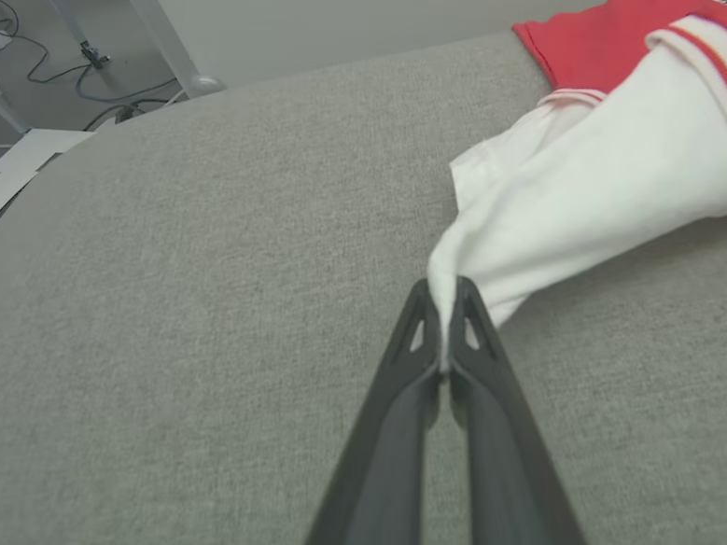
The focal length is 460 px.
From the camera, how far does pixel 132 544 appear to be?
13.8 cm

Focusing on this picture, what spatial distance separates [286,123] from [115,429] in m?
0.159

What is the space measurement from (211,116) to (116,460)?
0.620 ft

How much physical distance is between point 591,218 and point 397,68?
172 mm

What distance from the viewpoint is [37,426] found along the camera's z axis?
173mm

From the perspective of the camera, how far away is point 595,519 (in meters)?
0.108

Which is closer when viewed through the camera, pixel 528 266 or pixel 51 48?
pixel 528 266

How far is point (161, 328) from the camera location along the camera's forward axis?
0.593 feet

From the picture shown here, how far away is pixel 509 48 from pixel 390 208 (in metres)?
0.134

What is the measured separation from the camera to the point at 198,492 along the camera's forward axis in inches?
5.55

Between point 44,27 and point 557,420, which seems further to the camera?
point 44,27

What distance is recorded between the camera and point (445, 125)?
0.208 m

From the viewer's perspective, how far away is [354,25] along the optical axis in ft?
1.508

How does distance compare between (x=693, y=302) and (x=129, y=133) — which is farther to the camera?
(x=129, y=133)

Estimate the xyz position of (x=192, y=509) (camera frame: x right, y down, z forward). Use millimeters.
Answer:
(-49, 68, 138)

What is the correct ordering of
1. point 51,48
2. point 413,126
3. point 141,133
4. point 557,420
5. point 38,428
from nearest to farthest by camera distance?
point 557,420 → point 38,428 → point 413,126 → point 141,133 → point 51,48

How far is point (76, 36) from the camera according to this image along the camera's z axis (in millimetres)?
1119

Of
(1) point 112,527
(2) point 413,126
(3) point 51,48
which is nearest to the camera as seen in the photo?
(1) point 112,527

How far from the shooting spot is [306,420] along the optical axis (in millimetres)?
143

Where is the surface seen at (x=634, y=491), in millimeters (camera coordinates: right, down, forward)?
(69, 56, 108)

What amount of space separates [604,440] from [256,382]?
0.107 metres

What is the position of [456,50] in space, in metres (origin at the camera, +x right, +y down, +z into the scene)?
(0.054, -0.128, 0.255)

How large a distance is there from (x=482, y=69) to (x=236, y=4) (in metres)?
0.326
